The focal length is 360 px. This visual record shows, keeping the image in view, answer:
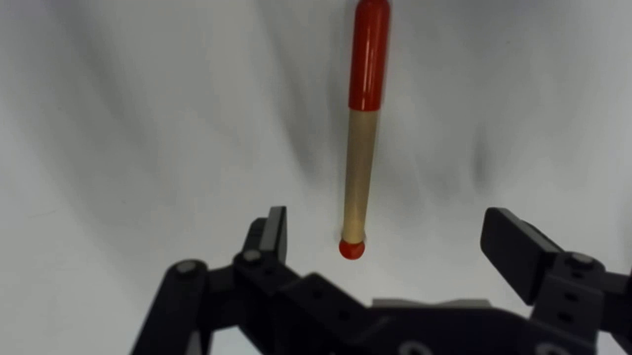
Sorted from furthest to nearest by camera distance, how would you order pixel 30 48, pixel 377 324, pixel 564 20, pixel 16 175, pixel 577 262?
1. pixel 16 175
2. pixel 30 48
3. pixel 564 20
4. pixel 577 262
5. pixel 377 324

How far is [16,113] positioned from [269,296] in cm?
22.9

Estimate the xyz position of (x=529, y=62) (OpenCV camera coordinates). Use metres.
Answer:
(0.094, -0.050, 0.159)

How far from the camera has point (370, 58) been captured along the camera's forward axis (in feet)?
0.509

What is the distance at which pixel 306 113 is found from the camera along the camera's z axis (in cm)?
19.0

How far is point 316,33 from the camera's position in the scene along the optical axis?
0.172 metres

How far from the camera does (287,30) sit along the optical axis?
17.4 cm

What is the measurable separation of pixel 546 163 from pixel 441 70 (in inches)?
2.72

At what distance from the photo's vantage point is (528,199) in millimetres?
184

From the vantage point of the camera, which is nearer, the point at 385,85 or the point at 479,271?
the point at 385,85

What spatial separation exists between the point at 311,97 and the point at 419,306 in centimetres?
12.0

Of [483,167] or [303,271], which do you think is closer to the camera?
[483,167]

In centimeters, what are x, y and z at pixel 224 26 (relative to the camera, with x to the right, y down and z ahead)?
(-4.5, -7.5, 18.0)

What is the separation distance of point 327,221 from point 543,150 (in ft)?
0.383

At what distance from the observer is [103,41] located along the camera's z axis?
196mm

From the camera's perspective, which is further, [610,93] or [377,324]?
[610,93]

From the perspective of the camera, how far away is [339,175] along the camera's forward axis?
20.0 centimetres

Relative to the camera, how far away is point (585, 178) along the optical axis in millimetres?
174

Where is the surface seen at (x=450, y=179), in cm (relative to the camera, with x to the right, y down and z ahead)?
(7.0, 0.1, 18.8)

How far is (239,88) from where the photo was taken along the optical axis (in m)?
0.191

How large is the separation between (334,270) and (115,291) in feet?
0.576

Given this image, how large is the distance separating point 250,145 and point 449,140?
10.6 cm

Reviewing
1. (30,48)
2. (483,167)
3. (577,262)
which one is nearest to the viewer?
(577,262)
